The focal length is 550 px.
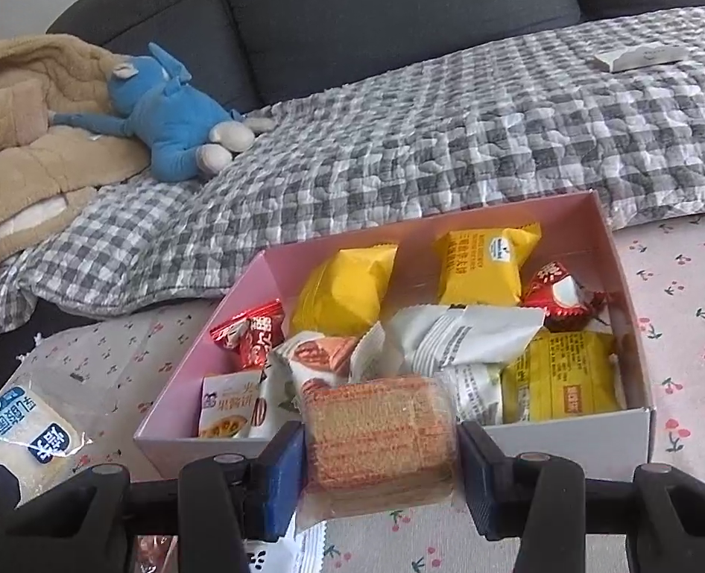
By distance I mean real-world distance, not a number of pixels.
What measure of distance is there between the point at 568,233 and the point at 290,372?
0.692ft

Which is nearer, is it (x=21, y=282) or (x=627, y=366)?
(x=627, y=366)

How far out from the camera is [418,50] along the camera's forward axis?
0.807 m

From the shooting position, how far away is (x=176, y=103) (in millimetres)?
768

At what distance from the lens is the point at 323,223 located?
0.452m

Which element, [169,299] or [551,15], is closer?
[169,299]

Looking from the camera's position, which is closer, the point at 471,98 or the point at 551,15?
the point at 471,98

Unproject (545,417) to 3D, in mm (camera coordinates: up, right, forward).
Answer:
(-54, 80, 216)

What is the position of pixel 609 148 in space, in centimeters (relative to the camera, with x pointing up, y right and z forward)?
(10.1, 18.5, 36.2)

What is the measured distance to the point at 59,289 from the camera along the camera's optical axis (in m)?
0.562

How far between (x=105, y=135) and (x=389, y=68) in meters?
0.494

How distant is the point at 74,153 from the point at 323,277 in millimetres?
667

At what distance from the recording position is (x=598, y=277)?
32.4cm

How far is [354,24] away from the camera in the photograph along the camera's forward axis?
821 mm

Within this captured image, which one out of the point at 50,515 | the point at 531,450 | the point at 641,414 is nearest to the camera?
the point at 50,515

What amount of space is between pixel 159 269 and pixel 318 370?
308mm

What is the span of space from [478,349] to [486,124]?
0.260 m

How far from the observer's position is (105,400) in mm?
416

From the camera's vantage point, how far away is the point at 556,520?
0.074 meters

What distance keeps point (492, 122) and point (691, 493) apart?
15.51 inches

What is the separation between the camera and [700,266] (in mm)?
299

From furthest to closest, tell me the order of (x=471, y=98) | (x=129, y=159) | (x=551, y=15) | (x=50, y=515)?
(x=129, y=159), (x=551, y=15), (x=471, y=98), (x=50, y=515)

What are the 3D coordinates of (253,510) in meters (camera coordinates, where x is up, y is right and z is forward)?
(-0.042, -0.019, 0.099)
